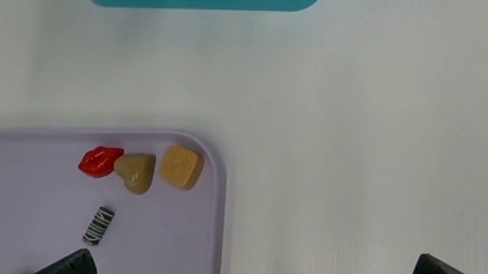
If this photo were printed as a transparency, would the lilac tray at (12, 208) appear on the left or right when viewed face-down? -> Right
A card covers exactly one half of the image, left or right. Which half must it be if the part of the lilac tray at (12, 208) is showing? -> Right
